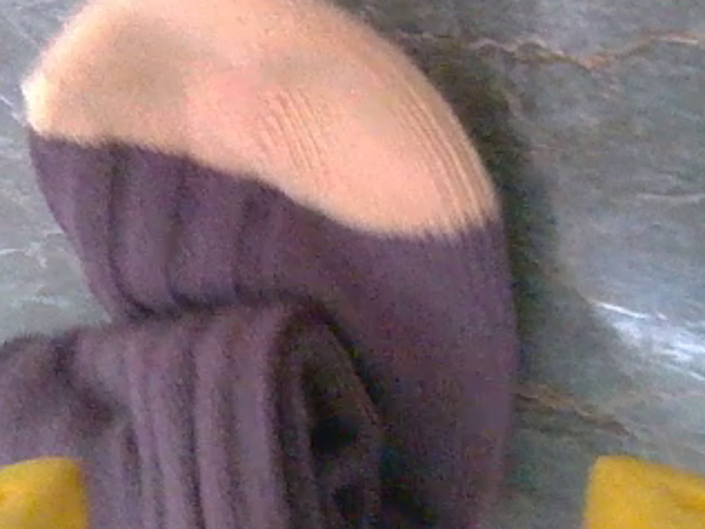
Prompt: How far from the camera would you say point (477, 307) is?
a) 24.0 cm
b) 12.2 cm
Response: b)

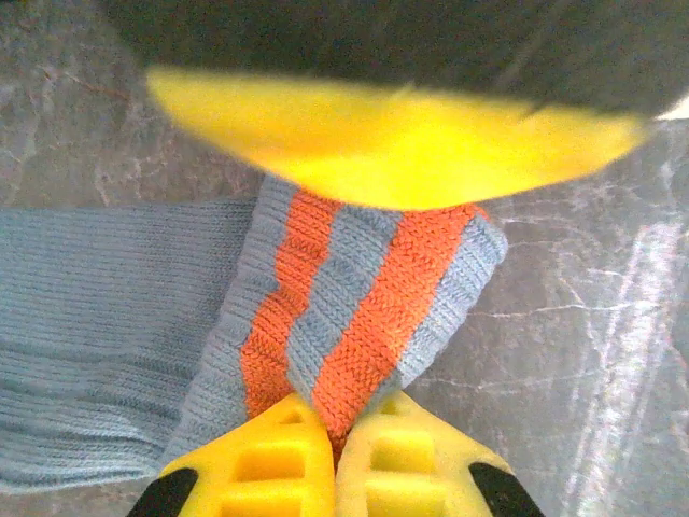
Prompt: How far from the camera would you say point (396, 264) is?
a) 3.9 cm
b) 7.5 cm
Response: b)

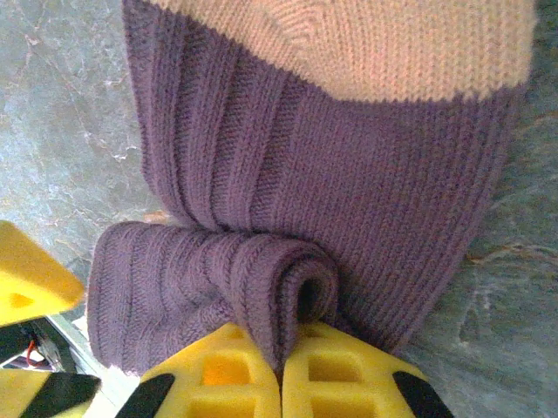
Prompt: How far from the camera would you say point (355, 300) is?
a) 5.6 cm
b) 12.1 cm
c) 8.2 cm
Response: c)

